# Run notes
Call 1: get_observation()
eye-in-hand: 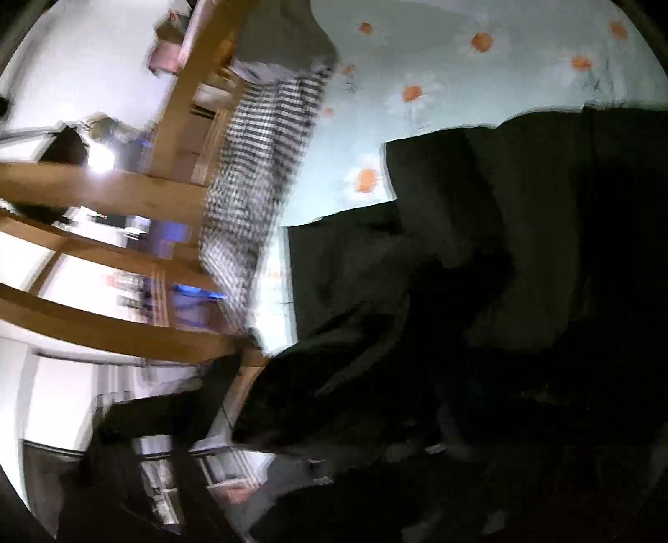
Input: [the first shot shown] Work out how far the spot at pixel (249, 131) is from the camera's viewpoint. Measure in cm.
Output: ~43.3 cm.
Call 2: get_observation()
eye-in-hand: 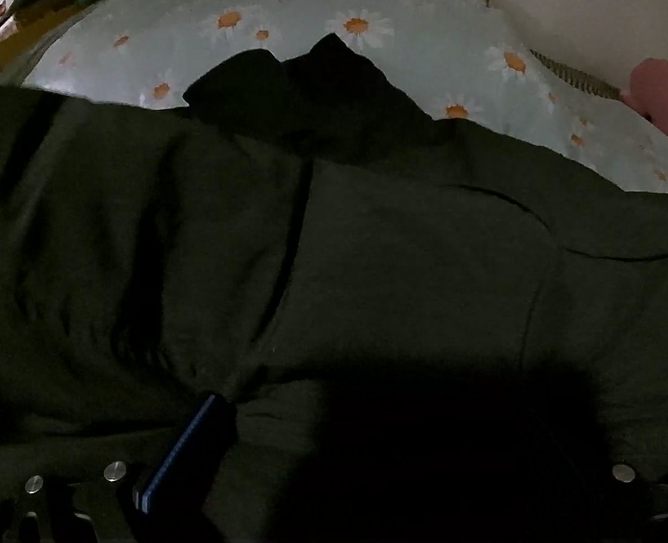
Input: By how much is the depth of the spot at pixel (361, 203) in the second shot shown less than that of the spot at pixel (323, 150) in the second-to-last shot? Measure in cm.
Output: 13.7 cm.
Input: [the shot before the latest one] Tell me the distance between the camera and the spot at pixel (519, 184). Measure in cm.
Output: ~13.5 cm.
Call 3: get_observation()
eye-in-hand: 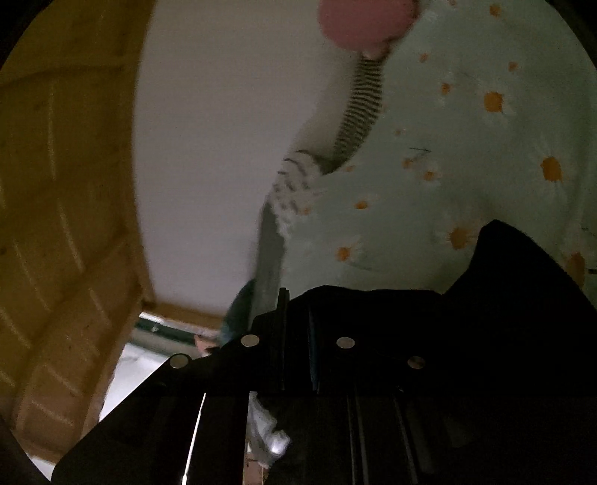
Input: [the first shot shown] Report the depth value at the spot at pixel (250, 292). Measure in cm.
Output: ~40.9 cm.
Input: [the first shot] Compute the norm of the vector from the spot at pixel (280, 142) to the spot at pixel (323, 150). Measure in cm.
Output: ~10.9 cm.
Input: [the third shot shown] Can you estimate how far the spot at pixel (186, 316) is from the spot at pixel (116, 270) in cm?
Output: ~53.1 cm.
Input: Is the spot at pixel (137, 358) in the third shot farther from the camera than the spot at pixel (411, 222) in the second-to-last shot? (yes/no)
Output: Yes.
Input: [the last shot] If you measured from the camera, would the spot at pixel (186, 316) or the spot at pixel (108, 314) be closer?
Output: The spot at pixel (108, 314).
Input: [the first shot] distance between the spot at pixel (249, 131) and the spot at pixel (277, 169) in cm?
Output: ~16.6 cm.
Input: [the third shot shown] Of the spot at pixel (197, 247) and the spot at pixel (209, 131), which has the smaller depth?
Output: The spot at pixel (209, 131).
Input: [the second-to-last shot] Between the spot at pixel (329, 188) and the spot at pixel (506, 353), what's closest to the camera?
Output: The spot at pixel (506, 353).
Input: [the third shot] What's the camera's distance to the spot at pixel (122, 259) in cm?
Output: ~87.3 cm.
